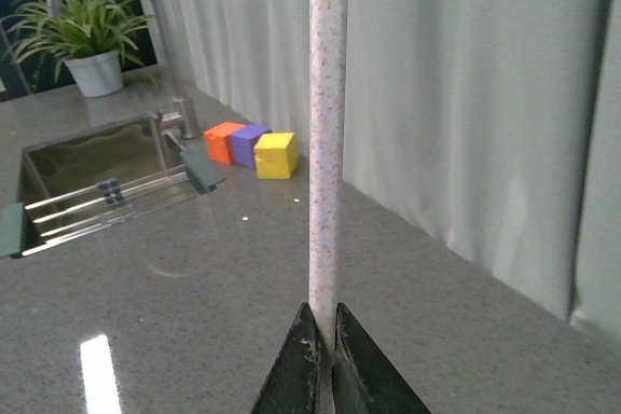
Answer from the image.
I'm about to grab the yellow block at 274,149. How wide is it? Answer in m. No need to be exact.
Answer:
0.08
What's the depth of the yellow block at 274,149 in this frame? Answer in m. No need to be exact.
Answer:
0.75
